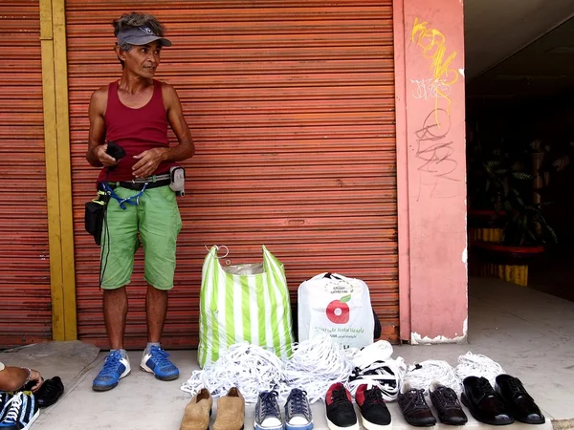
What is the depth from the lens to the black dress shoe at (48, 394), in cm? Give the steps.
Edge pixels: (35, 398), (64, 385)
Real span across the view: about 17.0 cm
Span in the image = sqrt((64 - 35)^2 + (398 - 385)^2) = 32 px
Focal length: about 510 px
Depth = focal length * real span / span in the image = 510 * 17.0 / 32 = 270.9 cm
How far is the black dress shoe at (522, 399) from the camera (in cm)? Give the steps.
Edge pixels: (500, 374), (534, 424)
Real span across the view: about 29.3 cm
Span in the image = sqrt((534 - 500)^2 + (424 - 374)^2) = 60 px
Depth = focal length * real span / span in the image = 510 * 29.3 / 60 = 249.1 cm
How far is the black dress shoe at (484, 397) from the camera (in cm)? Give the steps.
Edge pixels: (467, 376), (503, 425)
Real span across the view: about 29.1 cm
Span in the image = sqrt((503 - 467)^2 + (425 - 376)^2) = 61 px
Depth = focal length * real span / span in the image = 510 * 29.1 / 61 = 243.3 cm
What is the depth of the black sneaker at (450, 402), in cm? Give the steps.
Edge pixels: (436, 383), (456, 425)
Real span across the view: about 22.5 cm
Span in the image = sqrt((456 - 436)^2 + (425 - 383)^2) = 47 px
Depth = focal length * real span / span in the image = 510 * 22.5 / 47 = 244.1 cm
